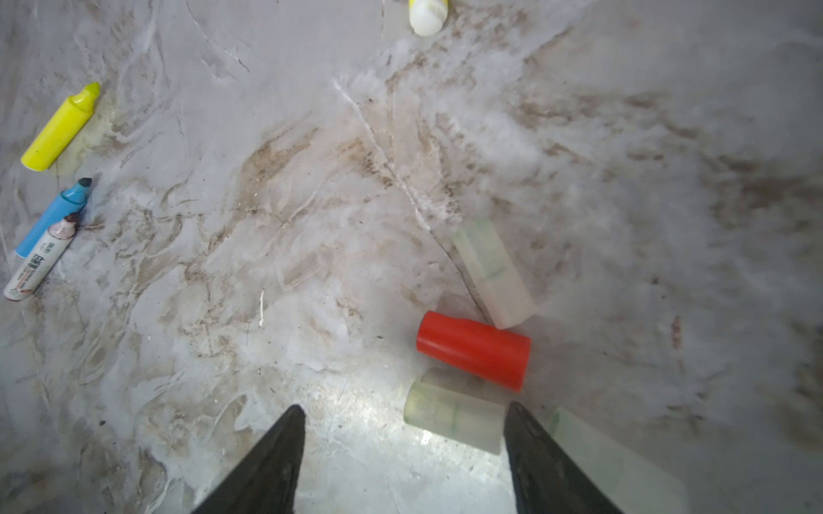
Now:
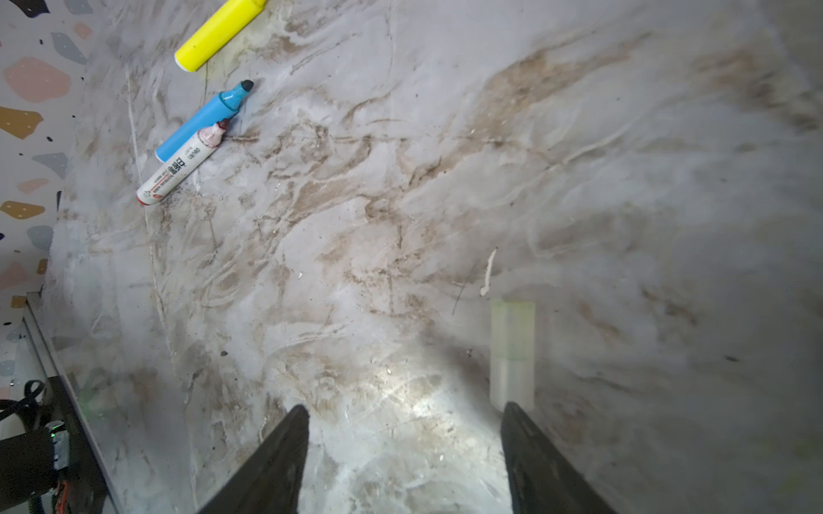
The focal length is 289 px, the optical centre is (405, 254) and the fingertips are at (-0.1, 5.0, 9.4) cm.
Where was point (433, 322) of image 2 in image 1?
[236, 354]
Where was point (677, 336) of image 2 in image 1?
[356, 329]
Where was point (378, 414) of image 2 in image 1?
[214, 438]
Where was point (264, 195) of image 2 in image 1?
[115, 274]
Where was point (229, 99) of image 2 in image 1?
[71, 196]
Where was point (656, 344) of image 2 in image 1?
[347, 337]
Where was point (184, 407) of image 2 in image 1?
[77, 484]
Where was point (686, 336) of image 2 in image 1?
[359, 327]
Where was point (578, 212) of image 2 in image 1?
[300, 254]
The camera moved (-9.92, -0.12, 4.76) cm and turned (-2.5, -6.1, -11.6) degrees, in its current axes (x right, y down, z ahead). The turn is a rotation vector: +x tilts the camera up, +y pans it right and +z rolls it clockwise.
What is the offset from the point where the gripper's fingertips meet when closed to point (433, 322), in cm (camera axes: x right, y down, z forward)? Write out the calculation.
Match in image 1: (236, 354)
Lens distortion: small
Without the rotation = (236, 354) rotated by (2.5, 6.1, 11.6) degrees = (262, 305)
Shift in x = 262 - 433 = -171 px
Pixels from centre = 262 - 405 = -143 px
Depth = (focal length × move right - pixels from centre × move ahead) / shift = (289 × (-9.92) - (-143) × 4.76) / (-171) = (-2866.88 - (-680.68)) / (-171) = -2186.2 / (-171) = 12.8 cm
Right of the camera ≈ 1.2 cm
Down from the camera ≈ 2.8 cm
Offset = (right, down, depth) - fingertips = (1.2, 2.8, 12.8) - (-0.1, 5.0, 9.4) = (1.3, -2.2, 3.4) cm
Would the fingertips close on that exact spot? no
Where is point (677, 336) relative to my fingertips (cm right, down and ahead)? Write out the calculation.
Match in image 1: (356, 329)
Lens distortion: small
Without the rotation = (356, 329) rotated by (2.5, 6.1, 11.6) degrees = (375, 307)
Shift in x = 375 - 677 = -302 px
Pixels from centre = 375 - 405 = -30 px
Depth = (focal length × move right - pixels from centre × move ahead) / shift = (289 × (-9.92) - (-30) × 4.76) / (-302) = (-2866.88 - (-142.8)) / (-302) = -2724.08 / (-302) = 9.0 cm
Right of the camera ≈ 8.5 cm
Down from the camera ≈ 2.4 cm
Offset = (right, down, depth) - fingertips = (8.5, 2.4, 9.0) - (-0.1, 5.0, 9.4) = (8.6, -2.6, -0.4) cm
Would the fingertips close on that exact spot? no
